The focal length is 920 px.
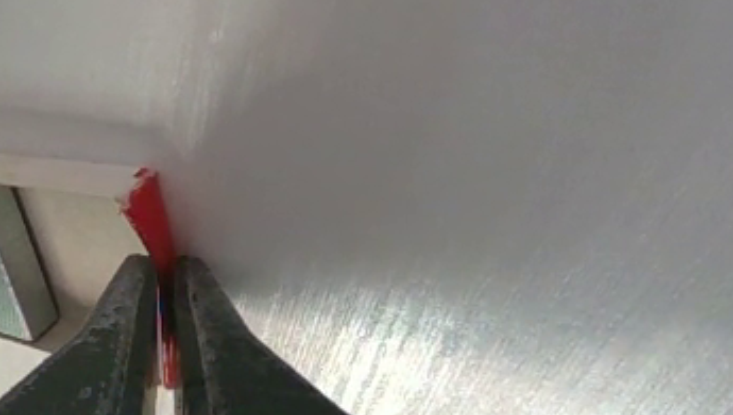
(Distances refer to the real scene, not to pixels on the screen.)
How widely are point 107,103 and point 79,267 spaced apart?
36mm

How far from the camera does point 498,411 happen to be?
0.445 feet

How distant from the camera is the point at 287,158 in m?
0.126

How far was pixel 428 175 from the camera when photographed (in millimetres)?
118

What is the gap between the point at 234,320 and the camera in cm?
11.1

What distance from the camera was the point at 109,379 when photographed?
0.089 meters

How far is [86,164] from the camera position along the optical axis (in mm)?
144

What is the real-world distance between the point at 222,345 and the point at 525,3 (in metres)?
0.049

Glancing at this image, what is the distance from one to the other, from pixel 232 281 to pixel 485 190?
4.8cm

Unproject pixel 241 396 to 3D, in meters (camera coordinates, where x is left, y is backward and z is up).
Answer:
(0.012, -0.087, -0.018)

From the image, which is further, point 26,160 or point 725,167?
point 26,160

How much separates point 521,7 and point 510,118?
0.044ft

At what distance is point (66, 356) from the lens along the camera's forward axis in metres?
0.095

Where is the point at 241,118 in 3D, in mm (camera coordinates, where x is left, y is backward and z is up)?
(18, -126, 12)

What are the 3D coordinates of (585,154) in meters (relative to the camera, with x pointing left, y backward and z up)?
(-0.023, -0.108, 0.006)

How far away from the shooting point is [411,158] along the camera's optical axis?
118 mm

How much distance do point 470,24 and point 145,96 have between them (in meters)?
0.051

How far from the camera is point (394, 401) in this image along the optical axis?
0.144 m

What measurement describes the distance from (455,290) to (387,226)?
1.2 cm
